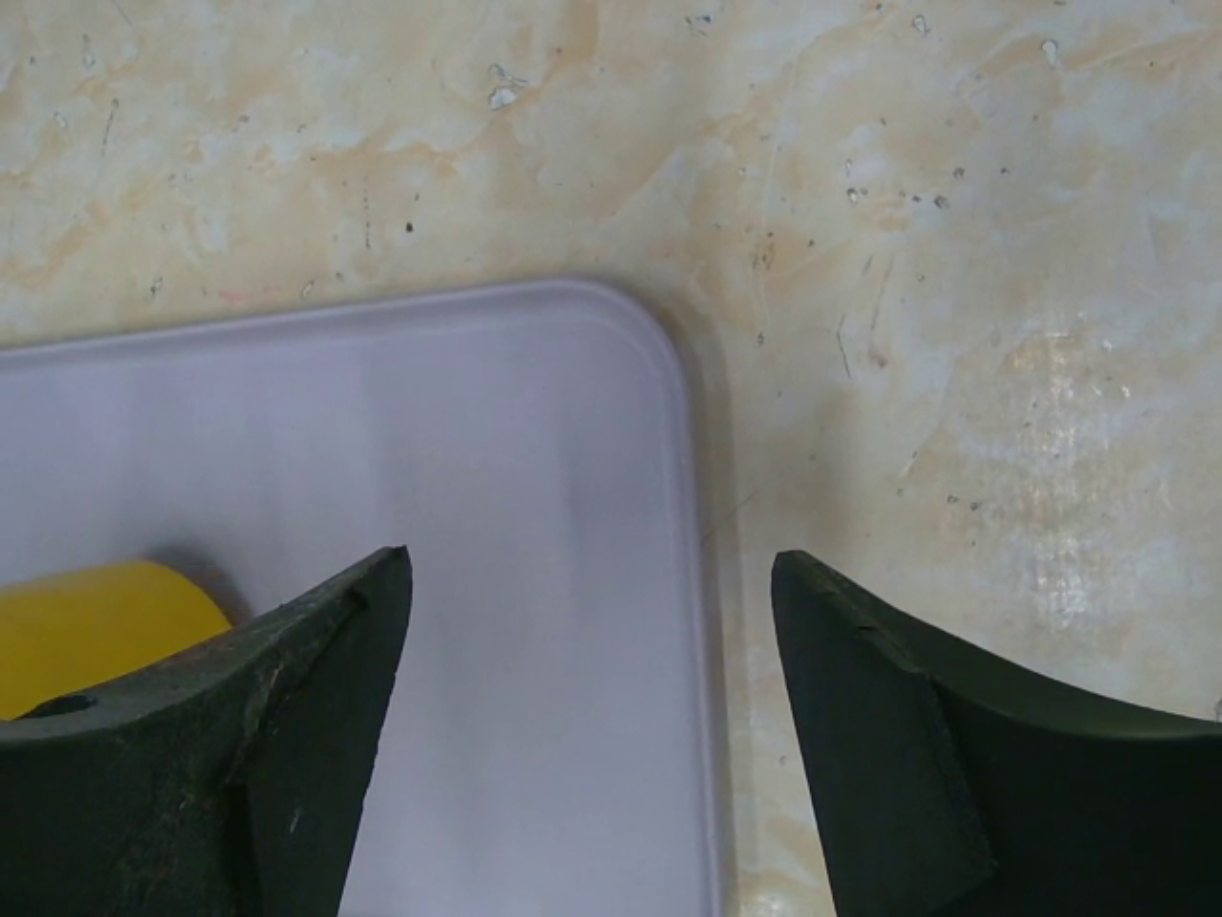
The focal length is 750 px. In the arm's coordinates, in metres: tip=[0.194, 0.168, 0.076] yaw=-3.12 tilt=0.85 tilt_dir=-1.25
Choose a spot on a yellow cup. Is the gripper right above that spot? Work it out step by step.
Yellow cup: at (79, 629)
Going straight down, the gripper lands at: (667, 521)
Gap right in the image ≈ -0.144 m
Gap up in the image ≈ -0.028 m
Image right, in the arm's axes = (cos(yaw), sin(yaw)) = (cos(-3.12), sin(-3.12)) = (-1.000, -0.022)
Image up, in the arm's axes = (-sin(yaw), cos(yaw)) = (0.022, -1.000)
Move = gap right × image right + gap up × image up = -0.144 × (-1.000, -0.022) + (-0.028) × (0.022, -1.000) = (0.143, 0.031) m
New position = tip + move = (0.194, 0.168) + (0.143, 0.031) = (0.337, 0.199) m
Distance to move = √(0.143² + 0.031²) = 0.146 m
Lined up (within 0.02 m)? 0.146 ≥ 0.02, so no
